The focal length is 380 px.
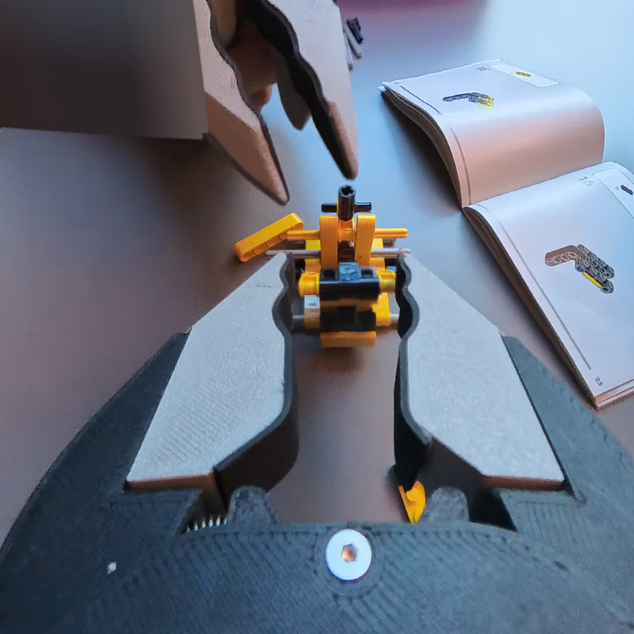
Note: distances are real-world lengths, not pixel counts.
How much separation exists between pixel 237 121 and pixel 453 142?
13.2cm

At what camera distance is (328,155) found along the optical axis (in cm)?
23.3

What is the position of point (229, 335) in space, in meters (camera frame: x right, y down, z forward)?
(-0.021, 0.004, 0.096)

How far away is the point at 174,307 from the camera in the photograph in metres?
0.194

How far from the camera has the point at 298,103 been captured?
0.541ft

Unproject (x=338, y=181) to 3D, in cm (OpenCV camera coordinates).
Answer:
(1.4, -8.2, 22.3)

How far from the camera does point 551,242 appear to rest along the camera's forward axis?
0.614 ft

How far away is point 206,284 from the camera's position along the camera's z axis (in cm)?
19.9

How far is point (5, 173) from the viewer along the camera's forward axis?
23.7 cm

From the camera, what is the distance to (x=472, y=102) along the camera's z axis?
0.214 meters

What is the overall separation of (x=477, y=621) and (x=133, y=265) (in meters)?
0.206

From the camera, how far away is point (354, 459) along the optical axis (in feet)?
0.528

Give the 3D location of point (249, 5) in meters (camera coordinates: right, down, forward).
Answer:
(-0.025, -0.119, 0.140)

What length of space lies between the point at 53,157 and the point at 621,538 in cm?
30.6

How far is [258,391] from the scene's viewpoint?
0.265 ft
